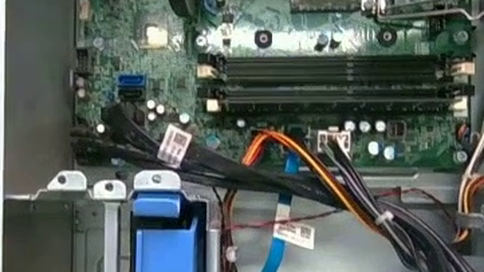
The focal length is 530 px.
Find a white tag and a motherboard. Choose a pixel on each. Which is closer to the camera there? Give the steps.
White tag: pixel (176, 141), depth ≈ 26.6 cm
Motherboard: pixel (300, 3), depth ≈ 32.9 cm
Comparison: 26.6 < 32.9
Closer: white tag
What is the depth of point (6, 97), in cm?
19.5
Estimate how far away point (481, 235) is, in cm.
29.8
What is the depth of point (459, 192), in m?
0.33
